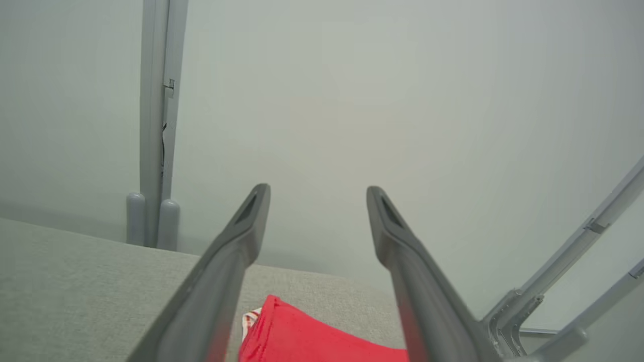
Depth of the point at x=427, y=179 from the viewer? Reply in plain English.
Looks like 541 mm.
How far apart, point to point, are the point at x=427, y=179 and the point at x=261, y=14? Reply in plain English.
Just about 454 mm.
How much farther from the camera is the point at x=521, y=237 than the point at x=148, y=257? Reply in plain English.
Looks like 352 mm.
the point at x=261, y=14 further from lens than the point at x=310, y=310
Yep.
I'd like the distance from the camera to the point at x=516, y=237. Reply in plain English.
About 636 mm.
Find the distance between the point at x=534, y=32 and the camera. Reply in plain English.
Estimated at 415 mm.
